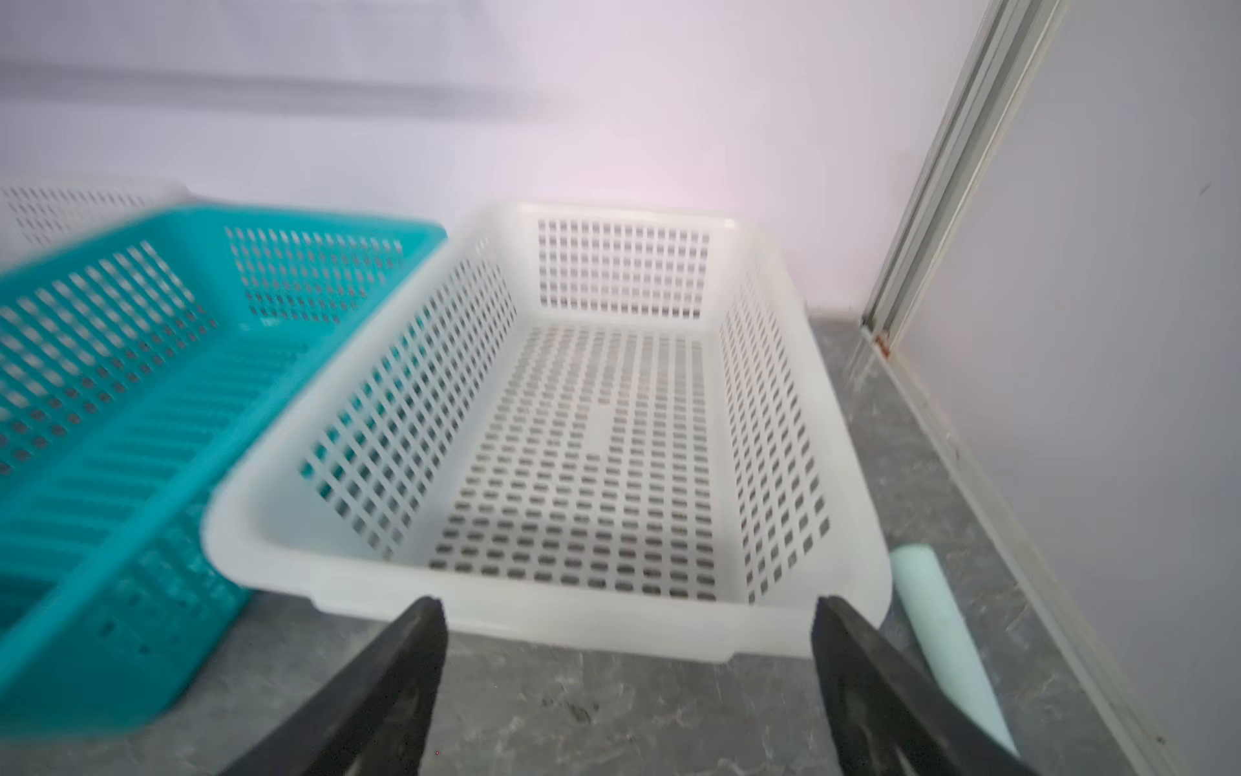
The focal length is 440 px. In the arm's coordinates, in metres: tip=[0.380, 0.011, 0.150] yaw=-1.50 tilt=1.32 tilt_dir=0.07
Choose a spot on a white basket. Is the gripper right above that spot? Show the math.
White basket: at (566, 451)
Spot straight below the gripper: (621, 771)
Gap right in the picture ≈ -0.040 m
Gap up in the picture ≈ 0.170 m
Picture right, in the arm's axes = (cos(yaw), sin(yaw)) = (cos(-1.50), sin(-1.50)) = (0.071, -0.997)
Picture up, in the arm's axes = (-sin(yaw), cos(yaw)) = (0.997, 0.071)
Move = gap right * picture right + gap up * picture up = -0.040 * (0.071, -0.997) + 0.170 * (0.997, 0.071) = (0.167, 0.052) m
Target = tip + move = (0.380, 0.011) + (0.167, 0.052) = (0.547, 0.063) m
Length of the move = sqrt(0.167^2 + 0.052^2) = 0.175 m
Lined up (within 0.02 m)? 0.175 >= 0.02, so no
